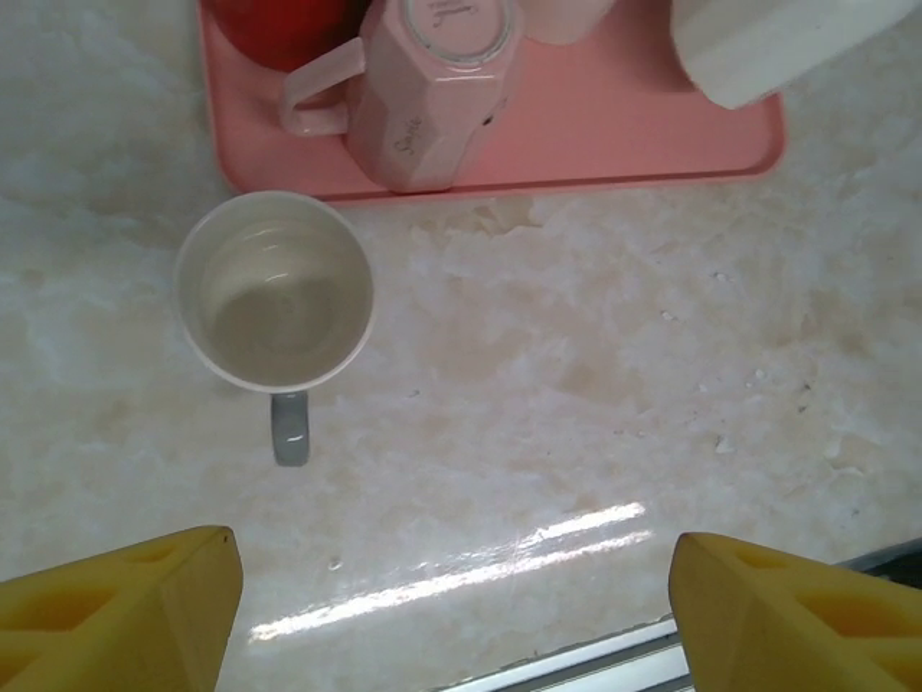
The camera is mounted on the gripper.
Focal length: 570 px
If this photo were mirrored by mistake, on which side of the grey handle would the pink mug @ (x=434, y=64) appear, right or left?
Answer:
left
Scanning the photo from right to left, which object comes up first: the pink mug @ (x=434, y=64) or the grey handle?
Answer:
the pink mug
Would the horizontal pixel coordinate of the centre be larger than that of the pink tray @ (x=607, y=111)?
Answer:
no
Looking at this photo's reflection in a mirror, which side of the picture is the pink tray @ (x=607, y=111) on, right or left?
Answer:
left
